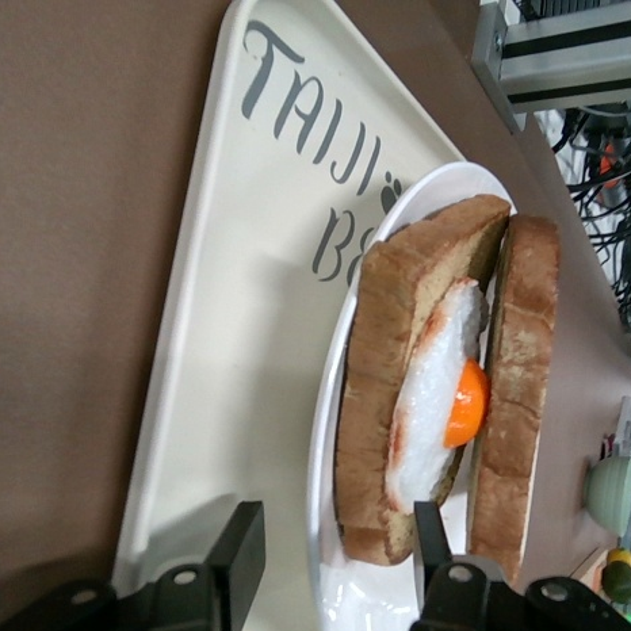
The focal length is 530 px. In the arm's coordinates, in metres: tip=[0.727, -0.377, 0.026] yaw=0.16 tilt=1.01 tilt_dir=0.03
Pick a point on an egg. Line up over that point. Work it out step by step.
Egg: at (446, 348)
Where the gripper would land: (325, 524)
Offset right in the picture ≈ 0.035 m
Offset up in the picture ≈ 0.053 m
Picture right, in the arm's axes = (cos(yaw), sin(yaw)) = (cos(0.16), sin(0.16)) = (0.987, 0.159)
Picture up, in the arm's axes = (-sin(yaw), cos(yaw)) = (-0.159, 0.987)
Move = offset right × picture right + offset up × picture up = 0.035 × (0.987, 0.159) + 0.053 × (-0.159, 0.987) = (0.026, 0.058) m
New position = tip + move = (0.727, -0.377) + (0.026, 0.058) = (0.753, -0.319) m
Distance to move = √(0.026² + 0.058²) = 0.064 m
Lined up to begin with (within 0.02 m)? 0.064 ≥ 0.02, so no
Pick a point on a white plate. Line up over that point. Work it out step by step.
White plate: at (364, 601)
Where the gripper would land: (325, 524)
Offset right in the picture ≈ 0.029 m
Offset up in the picture ≈ -0.051 m
Picture right, in the arm's axes = (cos(yaw), sin(yaw)) = (cos(0.16), sin(0.16)) = (0.987, 0.159)
Picture up, in the arm's axes = (-sin(yaw), cos(yaw)) = (-0.159, 0.987)
Move = offset right × picture right + offset up × picture up = 0.029 × (0.987, 0.159) + (-0.051) × (-0.159, 0.987) = (0.037, -0.046) m
New position = tip + move = (0.727, -0.377) + (0.037, -0.046) = (0.764, -0.423) m
Distance to move = √(0.037² + (-0.046)²) = 0.059 m
Lined up to begin with (within 0.02 m)? 0.059 ≥ 0.02, so no
